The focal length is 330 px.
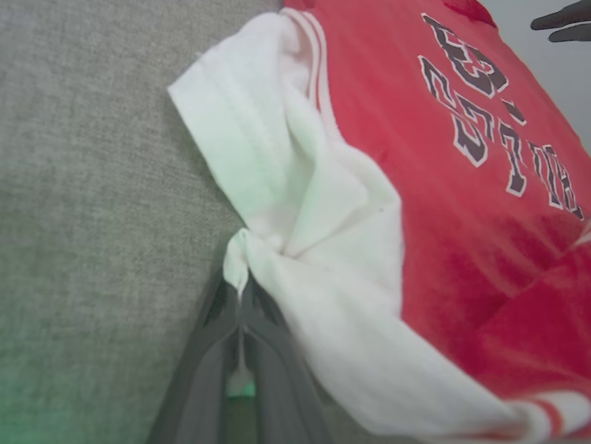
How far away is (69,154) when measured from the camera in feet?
0.224

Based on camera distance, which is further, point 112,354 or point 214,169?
point 214,169

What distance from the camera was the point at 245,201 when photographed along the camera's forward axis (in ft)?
0.291

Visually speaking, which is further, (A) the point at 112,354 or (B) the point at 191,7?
(B) the point at 191,7

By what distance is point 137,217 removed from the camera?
0.072m

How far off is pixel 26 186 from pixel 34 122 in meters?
0.016

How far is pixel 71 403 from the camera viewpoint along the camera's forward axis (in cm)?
5.6

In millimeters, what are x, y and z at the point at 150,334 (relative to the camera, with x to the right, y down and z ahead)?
(-31, 24, 67)

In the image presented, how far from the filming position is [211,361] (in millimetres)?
61

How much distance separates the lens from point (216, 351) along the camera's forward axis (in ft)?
0.208

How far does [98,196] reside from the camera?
0.069 meters

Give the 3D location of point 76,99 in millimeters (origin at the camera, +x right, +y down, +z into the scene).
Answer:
(-53, -30, 73)

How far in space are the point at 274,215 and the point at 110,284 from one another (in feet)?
0.150

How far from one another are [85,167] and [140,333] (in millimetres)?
39

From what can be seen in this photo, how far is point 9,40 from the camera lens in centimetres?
6.8

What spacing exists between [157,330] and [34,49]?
0.075m

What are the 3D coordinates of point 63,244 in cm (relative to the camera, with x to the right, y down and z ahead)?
(-4.8, 0.5, 6.2)

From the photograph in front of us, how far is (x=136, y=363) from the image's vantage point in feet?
0.210

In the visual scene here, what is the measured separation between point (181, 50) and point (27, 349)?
8.7cm

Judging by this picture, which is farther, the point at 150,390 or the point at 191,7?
the point at 191,7
